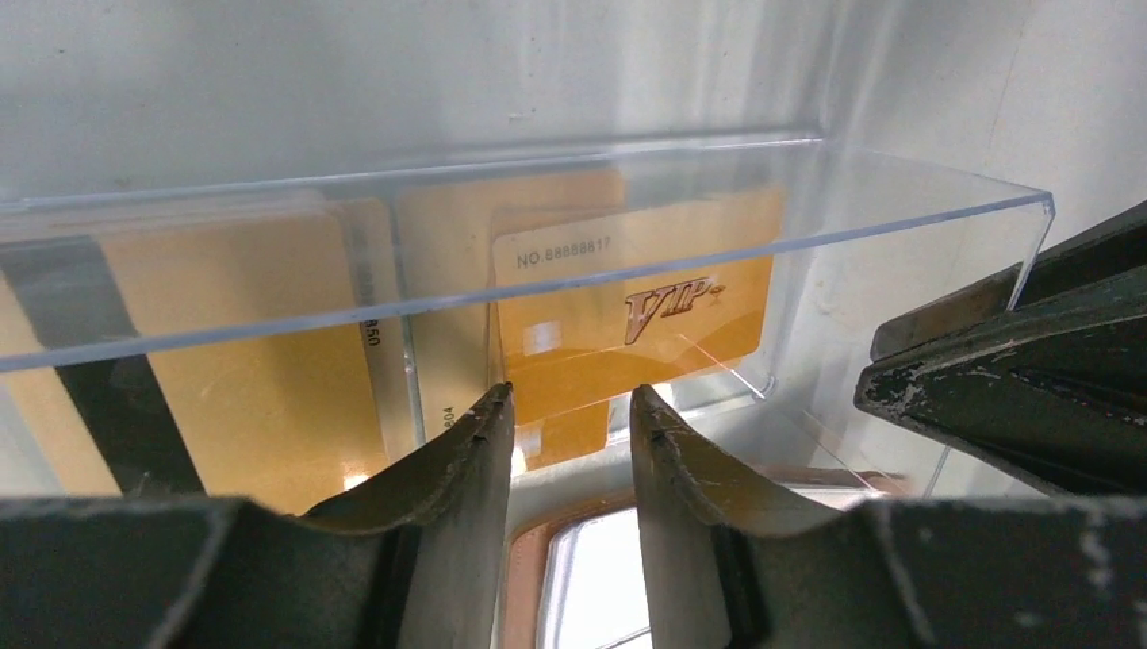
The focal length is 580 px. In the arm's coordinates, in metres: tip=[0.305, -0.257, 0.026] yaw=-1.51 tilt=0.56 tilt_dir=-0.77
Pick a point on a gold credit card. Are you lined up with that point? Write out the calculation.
Gold credit card: pixel (444, 212)
Where the gripper would land: (560, 385)
Offset right in the image: about -0.023 m
Offset up in the image: about 0.048 m
Image right, in the arm's axes = (cos(yaw), sin(yaw)) = (cos(-1.51), sin(-1.51)) = (0.061, -0.998)
Image up, in the arm's axes = (-sin(yaw), cos(yaw)) = (0.998, 0.061)
Move = offset right * image right + offset up * image up = -0.023 * (0.061, -0.998) + 0.048 * (0.998, 0.061) = (0.047, 0.026) m
Goal = tip + move = (0.305, -0.257) + (0.047, 0.026) = (0.352, -0.231) m
Distance to move = sqrt(0.047^2 + 0.026^2) = 0.054 m
Lined up (within 0.02 m)? 0.054 >= 0.02, so no
